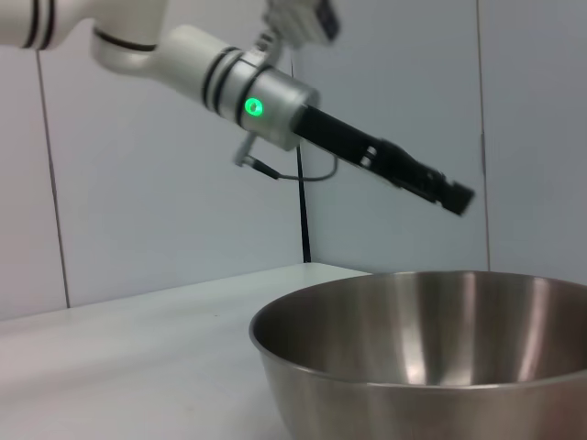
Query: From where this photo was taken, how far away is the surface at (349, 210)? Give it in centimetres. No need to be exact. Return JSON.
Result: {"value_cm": 94}
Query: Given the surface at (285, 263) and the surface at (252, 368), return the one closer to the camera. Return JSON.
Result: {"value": "surface at (252, 368)"}
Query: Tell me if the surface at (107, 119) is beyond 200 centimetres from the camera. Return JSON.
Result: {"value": false}
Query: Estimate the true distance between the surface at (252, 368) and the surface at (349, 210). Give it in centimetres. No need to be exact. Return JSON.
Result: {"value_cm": 44}
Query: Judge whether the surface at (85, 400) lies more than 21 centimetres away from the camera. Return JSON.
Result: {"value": true}
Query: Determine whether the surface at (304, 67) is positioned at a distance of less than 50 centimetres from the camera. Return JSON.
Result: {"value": false}
